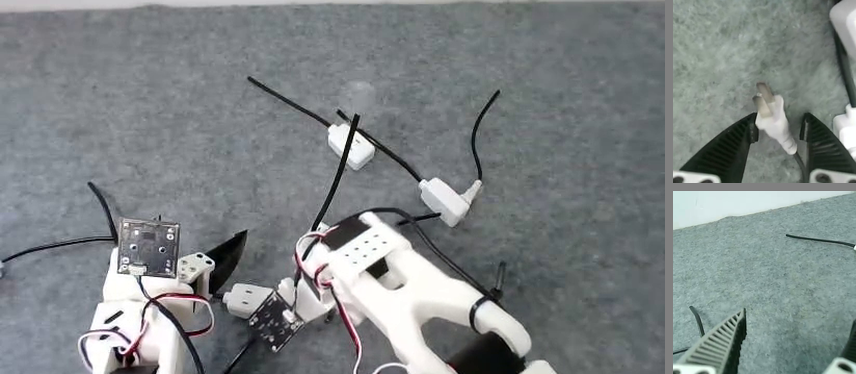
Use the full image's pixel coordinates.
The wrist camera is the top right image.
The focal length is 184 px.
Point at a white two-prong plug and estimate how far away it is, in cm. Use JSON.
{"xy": [772, 116], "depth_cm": 10.4}
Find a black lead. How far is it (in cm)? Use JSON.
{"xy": [846, 68], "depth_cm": 10.5}
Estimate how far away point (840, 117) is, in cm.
11.5
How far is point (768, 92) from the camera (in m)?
0.112
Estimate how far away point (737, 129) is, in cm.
10.7
